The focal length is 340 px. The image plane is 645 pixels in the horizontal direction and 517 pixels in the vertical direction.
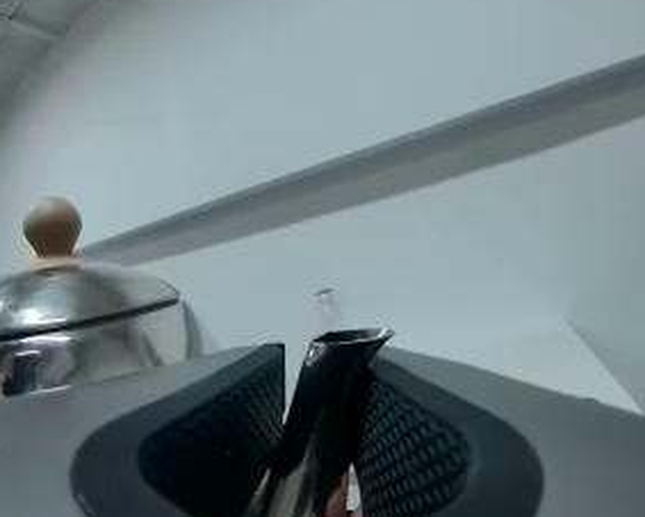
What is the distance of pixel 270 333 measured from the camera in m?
1.392

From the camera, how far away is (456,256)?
106.8cm

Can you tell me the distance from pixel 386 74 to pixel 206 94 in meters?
0.728

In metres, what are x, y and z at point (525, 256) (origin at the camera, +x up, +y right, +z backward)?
(-0.013, 0.622, -0.983)

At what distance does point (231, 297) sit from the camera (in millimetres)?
1450

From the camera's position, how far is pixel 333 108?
1.007 m

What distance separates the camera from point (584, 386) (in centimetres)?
63.1

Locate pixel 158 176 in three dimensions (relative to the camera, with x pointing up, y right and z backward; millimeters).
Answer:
(330, -707, -1362)

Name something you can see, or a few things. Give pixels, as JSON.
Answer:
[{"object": "steel spout", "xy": [308, 456]}]

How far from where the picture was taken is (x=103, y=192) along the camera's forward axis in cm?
154.8

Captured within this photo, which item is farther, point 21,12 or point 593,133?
point 21,12

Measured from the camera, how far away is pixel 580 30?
2.228ft

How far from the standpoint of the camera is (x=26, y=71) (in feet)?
6.428

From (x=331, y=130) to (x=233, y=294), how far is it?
0.806 m

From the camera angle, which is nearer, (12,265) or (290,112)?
(290,112)

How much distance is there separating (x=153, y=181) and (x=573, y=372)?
1.585 meters

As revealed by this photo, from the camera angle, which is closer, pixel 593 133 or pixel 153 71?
pixel 593 133

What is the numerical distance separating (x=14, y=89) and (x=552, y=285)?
380.0 cm
